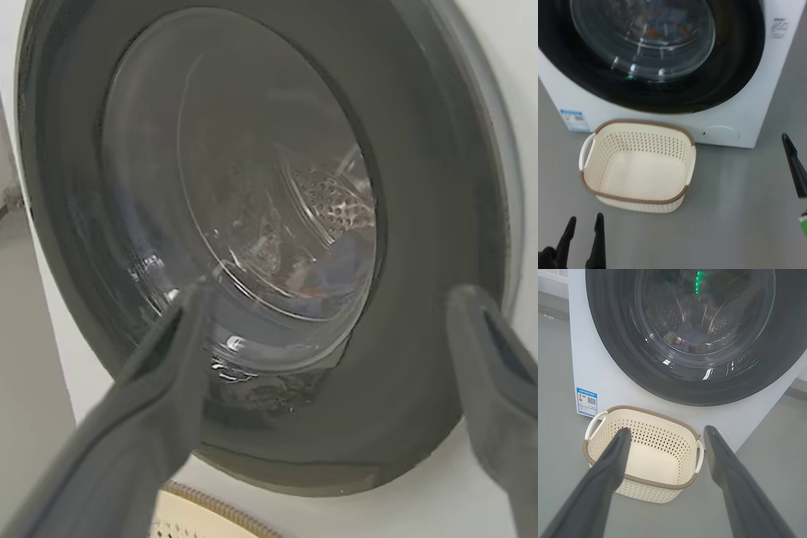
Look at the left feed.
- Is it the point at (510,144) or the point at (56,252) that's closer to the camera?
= point at (510,144)
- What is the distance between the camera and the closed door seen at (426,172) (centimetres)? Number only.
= 29.4
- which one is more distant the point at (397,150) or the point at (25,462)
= point at (25,462)
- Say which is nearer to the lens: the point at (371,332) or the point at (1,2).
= point at (371,332)
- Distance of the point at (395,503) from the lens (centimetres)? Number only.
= 46.1
